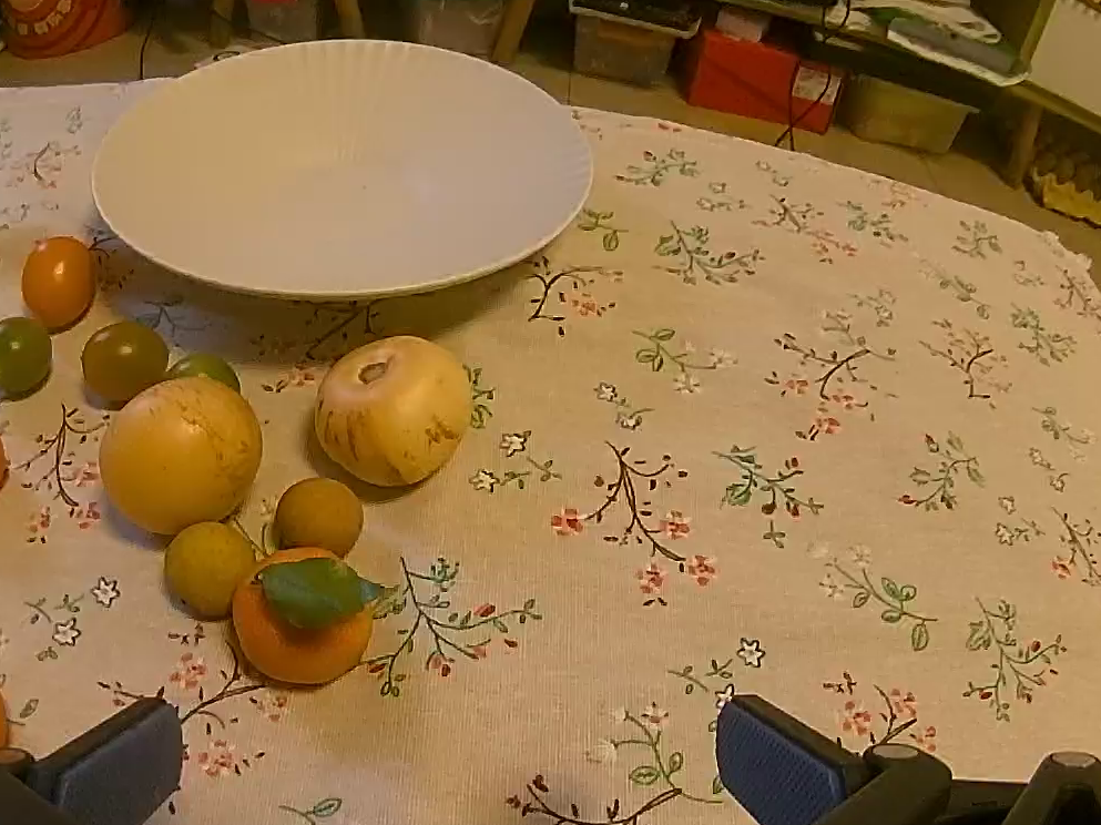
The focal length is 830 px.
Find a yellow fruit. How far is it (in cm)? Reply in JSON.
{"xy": [181, 452], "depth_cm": 22.4}
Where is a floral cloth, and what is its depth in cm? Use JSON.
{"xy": [822, 437], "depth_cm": 28.6}
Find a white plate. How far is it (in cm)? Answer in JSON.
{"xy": [329, 166], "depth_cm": 36.4}
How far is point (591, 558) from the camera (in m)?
0.250
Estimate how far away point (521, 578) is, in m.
0.244
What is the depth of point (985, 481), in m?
0.278
